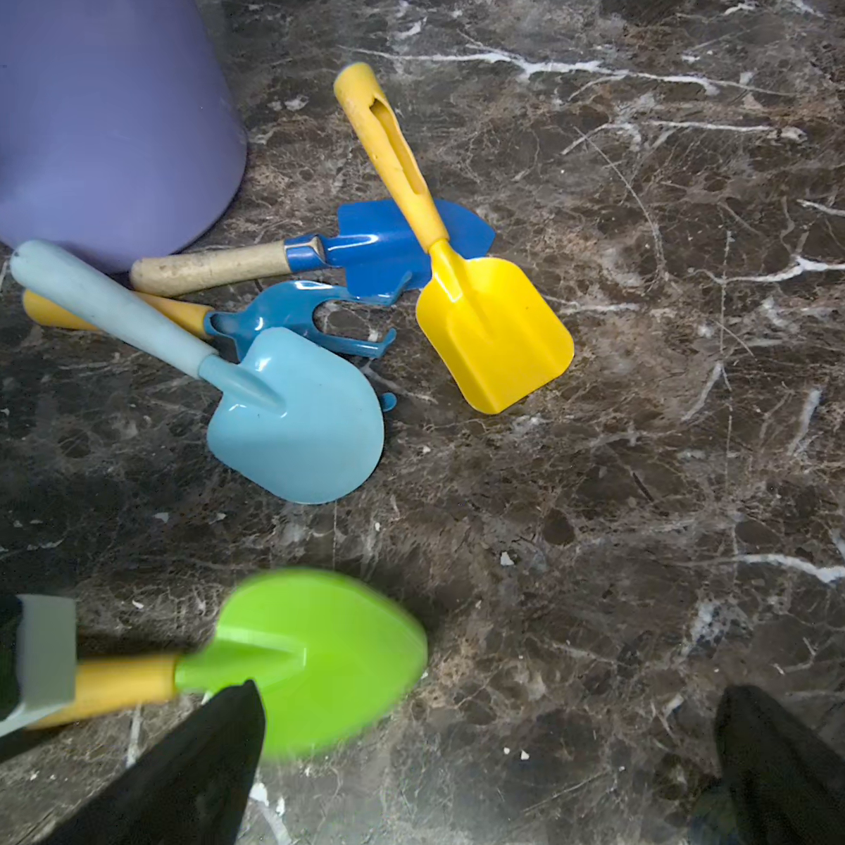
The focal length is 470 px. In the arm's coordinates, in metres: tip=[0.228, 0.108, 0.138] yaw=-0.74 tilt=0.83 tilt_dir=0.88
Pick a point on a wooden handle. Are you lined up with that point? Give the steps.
Wooden handle: at (223, 267)
Where the gripper would land if lowered vertically: (500, 659)
Gap right in the image ≈ -0.160 m
Gap up in the image ≈ 0.194 m
Image right, in the arm's axes = (cos(yaw), sin(yaw)) = (cos(-0.74), sin(-0.74)) = (0.738, -0.674)
Image up, in the arm's axes = (-sin(yaw), cos(yaw)) = (0.674, 0.738)
Move = gap right × image right + gap up × image up = -0.160 × (0.738, -0.674) + 0.194 × (0.674, 0.738) = (0.013, 0.251) m
New position = tip + move = (0.228, 0.108) + (0.013, 0.251) = (0.241, 0.359) m
Length of the move = √(0.013² + 0.251²) = 0.251 m
Lined up (within 0.02 m)? 0.251 ≥ 0.02, so no
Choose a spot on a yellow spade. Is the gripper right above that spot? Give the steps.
Yellow spade: at (487, 329)
Where the gripper would land if lowered vertically: (500, 659)
Gap right in the image ≈ -0.007 m
Gap up in the image ≈ 0.160 m
Image right, in the arm's axes = (cos(yaw), sin(yaw)) = (cos(-0.74), sin(-0.74)) = (0.738, -0.674)
Image up, in the arm's axes = (-sin(yaw), cos(yaw)) = (0.674, 0.738)
Move = gap right × image right + gap up × image up = -0.007 × (0.738, -0.674) + 0.160 × (0.674, 0.738) = (0.103, 0.123) m
New position = tip + move = (0.228, 0.108) + (0.103, 0.123) = (0.331, 0.231) m
Length of the move = √(0.103² + 0.123²) = 0.160 m
Lined up (within 0.02 m)? 0.160 ≥ 0.02, so no
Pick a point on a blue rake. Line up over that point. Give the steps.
Blue rake: at (290, 314)
Where the gripper would land if lowered vertically: (500, 659)
Gap right in the image ≈ -0.121 m
Gap up in the image ≈ 0.171 m
Image right, in the arm's axes = (cos(yaw), sin(yaw)) = (cos(-0.74), sin(-0.74)) = (0.738, -0.674)
Image up, in the arm's axes = (-sin(yaw), cos(yaw)) = (0.674, 0.738)
Move = gap right × image right + gap up × image up = -0.121 × (0.738, -0.674) + 0.171 × (0.674, 0.738) = (0.026, 0.208) m
New position = tip + move = (0.228, 0.108) + (0.026, 0.208) = (0.254, 0.316) m
Length of the move = √(0.026² + 0.208²) = 0.210 m
Lined up before moving (within 0.02 m)? 0.210 ≥ 0.02, so no
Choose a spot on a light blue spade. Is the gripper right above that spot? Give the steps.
Light blue spade: at (297, 424)
Where the gripper would land if lowered vertically: (500, 659)
Gap right in the image ≈ -0.108 m
Gap up in the image ≈ 0.107 m
Image right, in the arm's axes = (cos(yaw), sin(yaw)) = (cos(-0.74), sin(-0.74)) = (0.738, -0.674)
Image up, in the arm's axes = (-sin(yaw), cos(yaw)) = (0.674, 0.738)
Move = gap right × image right + gap up × image up = -0.108 × (0.738, -0.674) + 0.107 × (0.674, 0.738) = (-0.008, 0.152) m
New position = tip + move = (0.228, 0.108) + (-0.008, 0.152) = (0.220, 0.260) m
Length of the move = √((-0.008)² + 0.152²) = 0.152 m
Lined up (within 0.02 m)? 0.152 ≥ 0.02, so no
